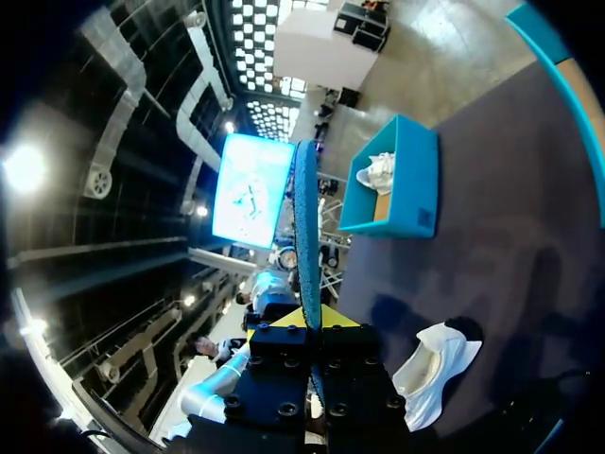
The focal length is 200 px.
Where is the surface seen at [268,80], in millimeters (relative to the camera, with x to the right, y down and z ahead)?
(-1527, -4944, 4981)

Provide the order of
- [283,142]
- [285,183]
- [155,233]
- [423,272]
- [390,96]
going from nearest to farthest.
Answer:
1. [423,272]
2. [283,142]
3. [285,183]
4. [390,96]
5. [155,233]

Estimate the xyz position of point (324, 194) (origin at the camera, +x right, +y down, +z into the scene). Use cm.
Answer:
(22.9, -98.1, 505.0)

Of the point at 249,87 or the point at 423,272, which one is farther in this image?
the point at 249,87

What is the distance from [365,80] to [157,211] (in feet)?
21.127

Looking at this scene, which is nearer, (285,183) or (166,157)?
(285,183)

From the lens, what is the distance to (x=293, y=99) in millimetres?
5795

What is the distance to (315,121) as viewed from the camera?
19.831ft

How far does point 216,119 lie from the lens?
5.309 meters

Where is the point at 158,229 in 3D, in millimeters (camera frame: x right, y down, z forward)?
(-4190, -87, 4091)

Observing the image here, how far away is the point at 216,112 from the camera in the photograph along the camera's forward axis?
16.243ft

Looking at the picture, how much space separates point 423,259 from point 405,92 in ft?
9.174

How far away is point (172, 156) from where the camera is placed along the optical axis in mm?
3994

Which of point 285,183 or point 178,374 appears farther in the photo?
point 178,374

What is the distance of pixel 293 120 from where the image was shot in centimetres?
628.0

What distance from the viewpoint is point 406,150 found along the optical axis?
413mm

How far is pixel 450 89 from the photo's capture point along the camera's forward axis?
118.0cm

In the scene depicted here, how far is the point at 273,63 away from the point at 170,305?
25.528ft

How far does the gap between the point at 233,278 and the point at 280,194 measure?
5.523 m

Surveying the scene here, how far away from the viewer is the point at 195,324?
5316 millimetres

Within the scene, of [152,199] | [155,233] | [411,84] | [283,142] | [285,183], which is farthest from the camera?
[155,233]

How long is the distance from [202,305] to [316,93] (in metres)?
8.256

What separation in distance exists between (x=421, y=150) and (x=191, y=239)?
21.921ft
